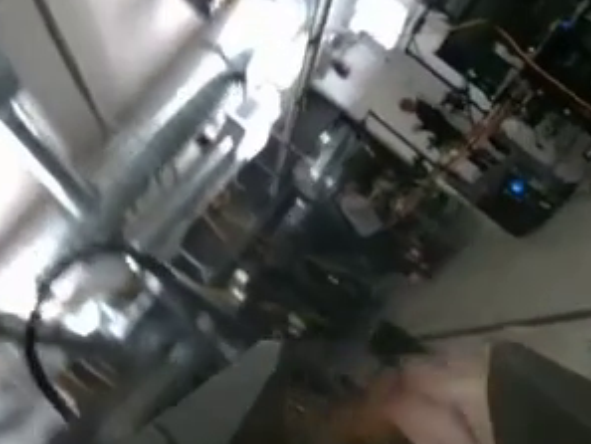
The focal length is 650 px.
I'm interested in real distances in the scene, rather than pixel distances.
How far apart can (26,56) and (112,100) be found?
3.327 feet

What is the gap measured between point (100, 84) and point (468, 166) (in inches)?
114.62

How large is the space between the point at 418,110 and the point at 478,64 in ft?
1.939

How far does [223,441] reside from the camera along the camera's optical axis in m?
0.068

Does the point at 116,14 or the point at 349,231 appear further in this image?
the point at 349,231

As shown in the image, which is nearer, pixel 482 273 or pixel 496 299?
pixel 496 299

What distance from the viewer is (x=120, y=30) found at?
4.042 metres

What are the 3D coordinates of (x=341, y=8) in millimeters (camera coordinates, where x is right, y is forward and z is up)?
(385, 5354, 1733)

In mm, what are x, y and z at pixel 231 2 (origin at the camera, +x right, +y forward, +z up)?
(-459, 4880, 1608)

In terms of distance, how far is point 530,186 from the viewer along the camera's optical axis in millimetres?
5171

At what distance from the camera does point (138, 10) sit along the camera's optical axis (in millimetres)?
4072

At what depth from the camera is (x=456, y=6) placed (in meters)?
5.121

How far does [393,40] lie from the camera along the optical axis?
5324mm

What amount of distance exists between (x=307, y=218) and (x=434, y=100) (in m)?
1.432

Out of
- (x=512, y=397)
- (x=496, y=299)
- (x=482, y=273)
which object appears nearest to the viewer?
(x=512, y=397)

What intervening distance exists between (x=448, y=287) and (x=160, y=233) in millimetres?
2498

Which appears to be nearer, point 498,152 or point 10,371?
point 10,371

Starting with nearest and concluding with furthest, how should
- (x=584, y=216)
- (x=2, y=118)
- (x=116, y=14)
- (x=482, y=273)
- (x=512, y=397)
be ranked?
(x=512, y=397) → (x=2, y=118) → (x=116, y=14) → (x=584, y=216) → (x=482, y=273)

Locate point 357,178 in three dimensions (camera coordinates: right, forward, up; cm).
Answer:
(53.6, 551.8, 36.7)

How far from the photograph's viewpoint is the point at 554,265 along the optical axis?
167.68 inches

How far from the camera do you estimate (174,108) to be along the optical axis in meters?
4.812

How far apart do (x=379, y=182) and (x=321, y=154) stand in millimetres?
545

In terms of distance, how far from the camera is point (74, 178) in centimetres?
417.4
